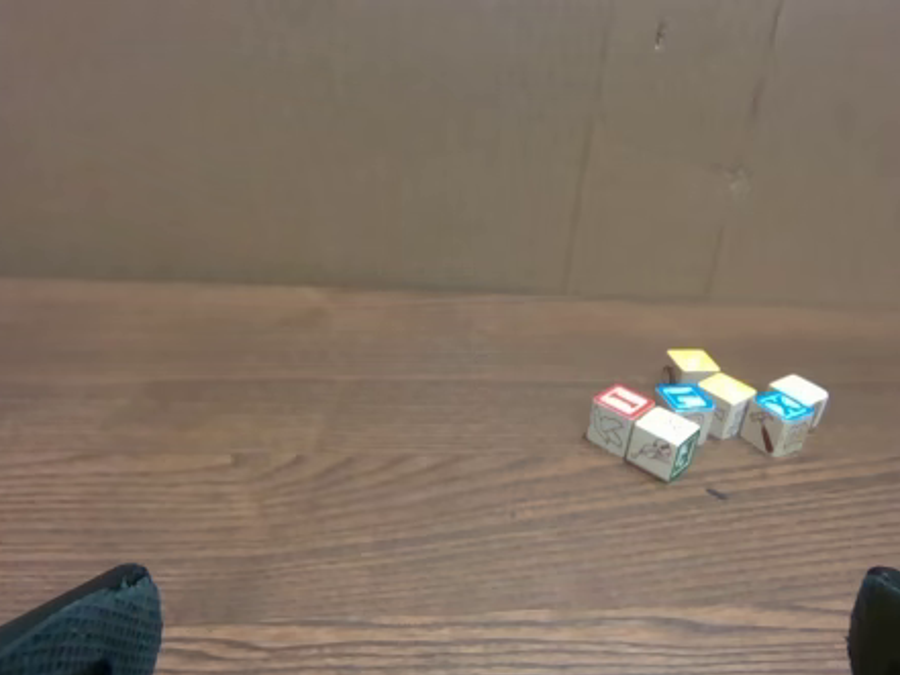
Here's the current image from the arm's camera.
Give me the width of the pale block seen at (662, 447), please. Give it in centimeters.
3.7 cm
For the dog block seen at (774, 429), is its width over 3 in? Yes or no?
No
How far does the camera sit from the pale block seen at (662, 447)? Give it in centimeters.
39.4 cm
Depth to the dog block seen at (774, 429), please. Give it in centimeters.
43.0 cm
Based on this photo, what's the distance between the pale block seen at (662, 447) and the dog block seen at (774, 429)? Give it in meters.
0.090 m
